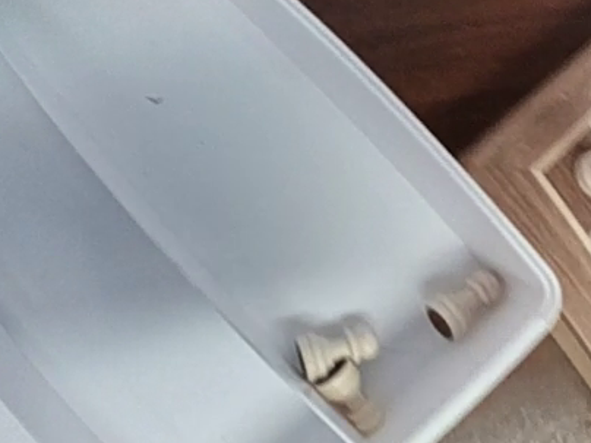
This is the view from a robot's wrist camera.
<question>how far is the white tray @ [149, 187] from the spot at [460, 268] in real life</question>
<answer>About 4.7 inches.</answer>
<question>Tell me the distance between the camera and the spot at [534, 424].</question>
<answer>About 6.9 inches.</answer>
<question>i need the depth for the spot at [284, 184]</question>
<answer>7.0 inches.</answer>
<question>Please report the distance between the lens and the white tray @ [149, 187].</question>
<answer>It's roughly 7.0 inches from the lens.</answer>
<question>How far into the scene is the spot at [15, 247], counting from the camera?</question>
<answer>It's about 7.0 inches away.</answer>
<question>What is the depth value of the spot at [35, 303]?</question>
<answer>Depth: 6.9 inches.</answer>
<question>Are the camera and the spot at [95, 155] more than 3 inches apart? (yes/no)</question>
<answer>Yes.</answer>
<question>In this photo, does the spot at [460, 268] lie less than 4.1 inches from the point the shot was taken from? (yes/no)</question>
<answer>No.</answer>
